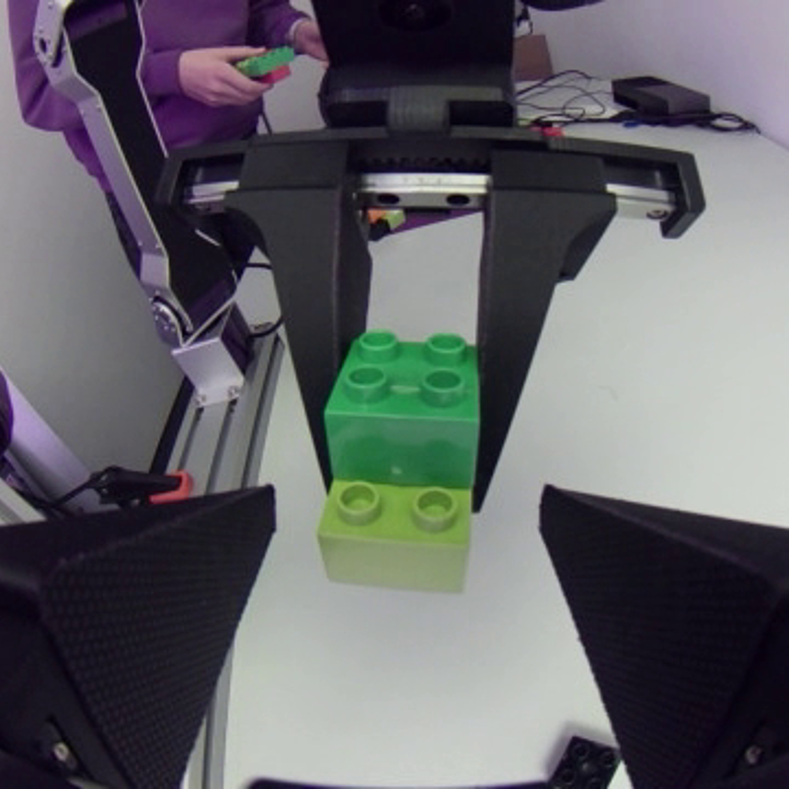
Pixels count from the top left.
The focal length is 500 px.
Teleop here, how wide is the green brick @ column 393, row 529 so I can set the jaws, in centimetres? Number only.
Answer: 3.0
Estimate how far from the lens the green brick @ column 393, row 529 is. Use centimetres. Number only.
Answer: 9.7
